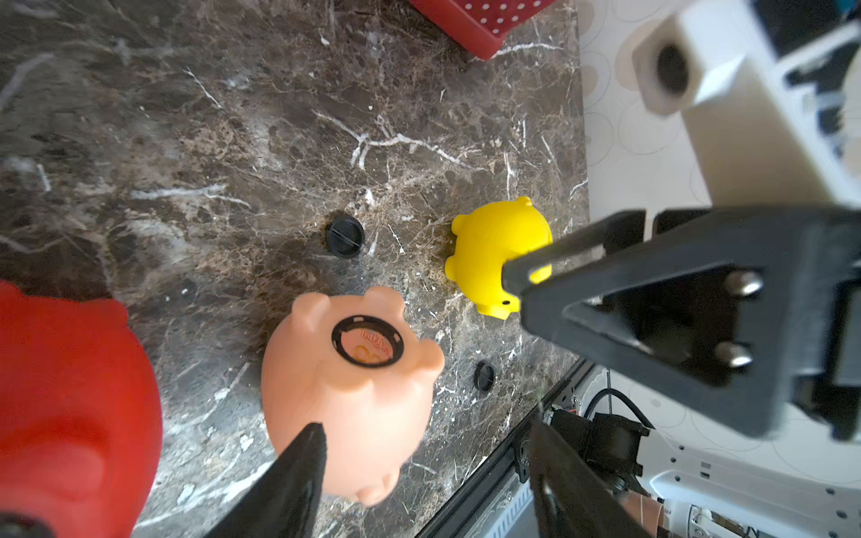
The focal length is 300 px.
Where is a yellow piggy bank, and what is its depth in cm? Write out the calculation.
Position in the image: (503, 230)
Endpoints: (470, 299), (518, 198)
Span in pixels = √((518 − 470)² + (299 − 198)²) = 112 px
Real span ≈ 10.9 cm
Distance from the camera = focal length × real span / span in pixels = 300 × 10.9 / 112 = 29.2 cm
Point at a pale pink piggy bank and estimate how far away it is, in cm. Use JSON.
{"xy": [351, 372], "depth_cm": 15.6}
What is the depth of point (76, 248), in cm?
16.2
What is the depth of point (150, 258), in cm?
18.1
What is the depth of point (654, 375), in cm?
10.2
